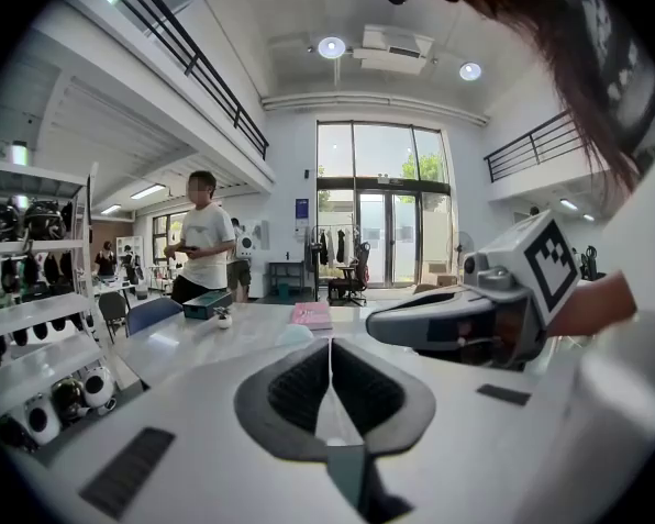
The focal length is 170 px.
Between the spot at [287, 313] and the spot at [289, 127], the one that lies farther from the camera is the spot at [289, 127].
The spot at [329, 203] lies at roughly twelve feet from the camera.
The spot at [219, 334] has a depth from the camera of two feet.
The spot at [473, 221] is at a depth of ten feet.
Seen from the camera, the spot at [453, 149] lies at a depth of ten feet.
